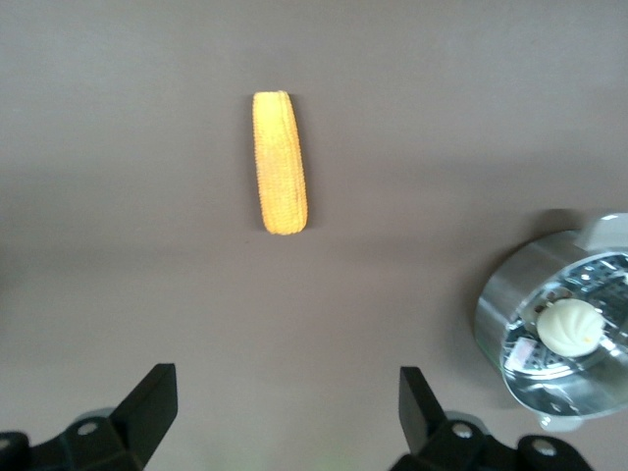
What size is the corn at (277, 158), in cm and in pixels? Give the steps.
Real size ≈ 14.9 cm
Endpoints: (271, 93), (286, 233)
Apparent size = √((286 − 271)² + (233 − 93)²) = 141 px
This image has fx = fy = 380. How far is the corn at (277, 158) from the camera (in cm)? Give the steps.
Depth = focal length × real size / apparent size = 380 × 14.9 / 141 = 40.2 cm
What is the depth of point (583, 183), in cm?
46.7
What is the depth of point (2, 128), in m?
0.410
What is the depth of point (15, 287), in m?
0.475
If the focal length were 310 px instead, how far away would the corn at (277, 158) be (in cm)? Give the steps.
Depth = focal length × real size / apparent size = 310 × 14.9 / 141 = 32.8 cm
